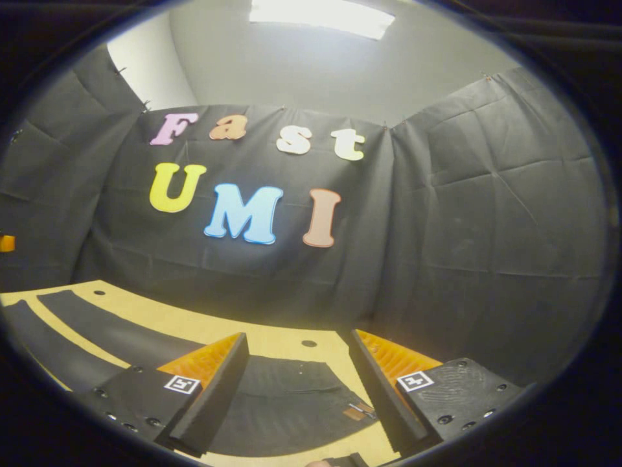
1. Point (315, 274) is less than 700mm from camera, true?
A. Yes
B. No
B
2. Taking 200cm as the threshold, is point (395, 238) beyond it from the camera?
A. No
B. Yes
A
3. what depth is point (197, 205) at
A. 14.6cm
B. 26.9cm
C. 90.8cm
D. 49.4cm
C
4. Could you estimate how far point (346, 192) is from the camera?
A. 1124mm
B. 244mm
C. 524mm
A
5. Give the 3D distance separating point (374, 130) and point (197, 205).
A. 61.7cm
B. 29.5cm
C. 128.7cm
C
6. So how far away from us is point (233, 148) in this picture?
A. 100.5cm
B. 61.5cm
A
